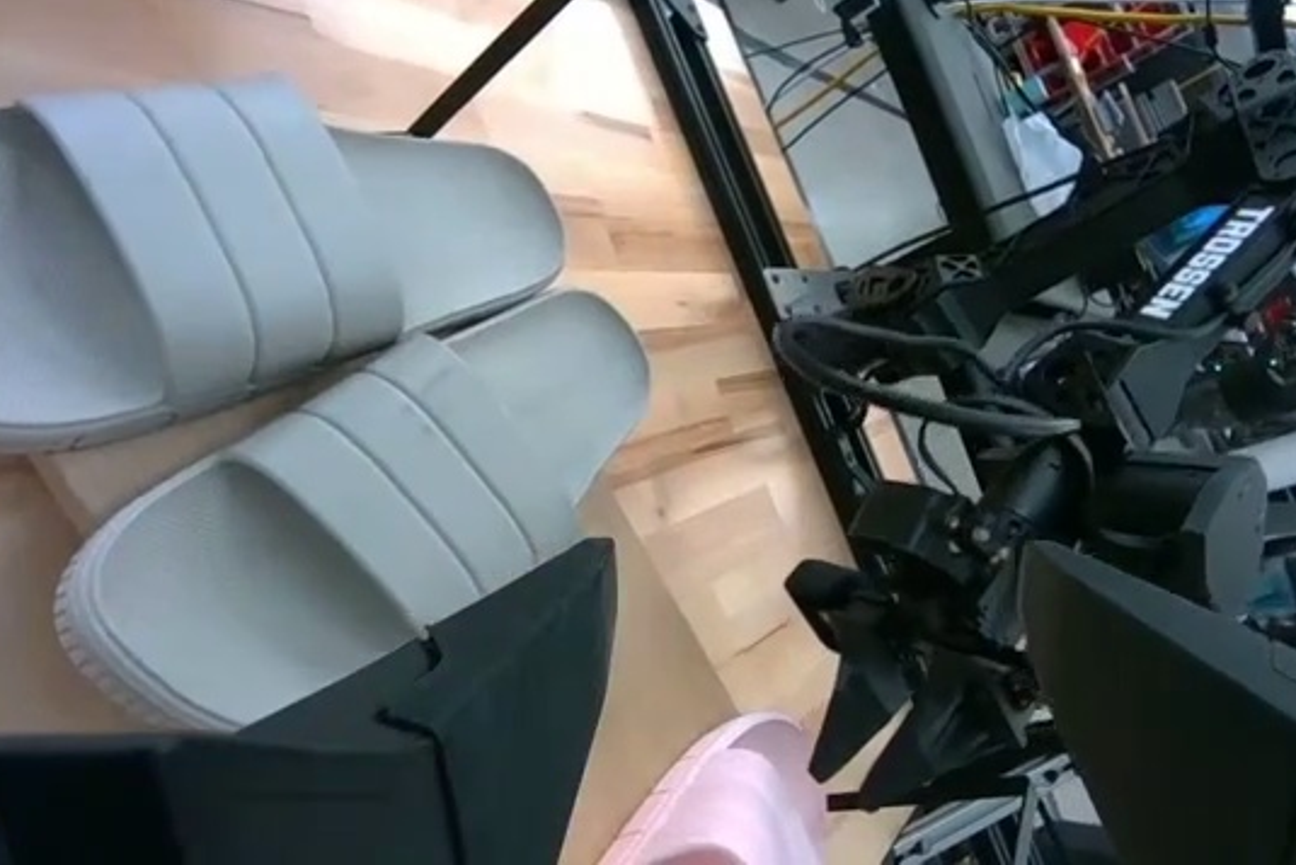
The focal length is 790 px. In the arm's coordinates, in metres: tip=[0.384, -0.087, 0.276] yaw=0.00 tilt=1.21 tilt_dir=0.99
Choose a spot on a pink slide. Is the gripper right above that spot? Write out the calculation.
Pink slide: pixel (730, 812)
Spot straight below the gripper: (63, 759)
Gap right in the picture ~ 0.219 m
Gap up in the picture ~ -0.002 m
Picture right, in the arm's axes = (cos(yaw), sin(yaw)) = (cos(0.00), sin(0.00)) = (1.000, 0.000)
Picture up, in the arm's axes = (-sin(yaw), cos(yaw)) = (0.000, 1.000)
Move = gap right * picture right + gap up * picture up = 0.219 * (1.000, 0.000) + (-0.002) * (0.000, 1.000) = (0.219, -0.002) m
Target = tip + move = (0.384, -0.087) + (0.219, -0.002) = (0.603, -0.089) m
Distance to move = sqrt(0.219**2 + (-0.002)**2) = 0.219 m
Lined up (within 0.02 m)? 0.219 >= 0.02, so no
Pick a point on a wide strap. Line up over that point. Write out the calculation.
Wide strap: pixel (400, 456)
Spot straight below the gripper: (63, 759)
Gap right in the picture ~ 0.024 m
Gap up in the picture ~ 0.084 m
Picture right, in the arm's axes = (cos(yaw), sin(yaw)) = (cos(0.00), sin(0.00)) = (1.000, 0.000)
Picture up, in the arm's axes = (-sin(yaw), cos(yaw)) = (0.000, 1.000)
Move = gap right * picture right + gap up * picture up = 0.024 * (1.000, 0.000) + 0.084 * (0.000, 1.000) = (0.024, 0.084) m
Target = tip + move = (0.384, -0.087) + (0.024, 0.084) = (0.408, -0.003) m
Distance to move = sqrt(0.024**2 + 0.084**2) = 0.087 m
Lined up to begin with (within 0.02 m)? 0.087 >= 0.02, so no
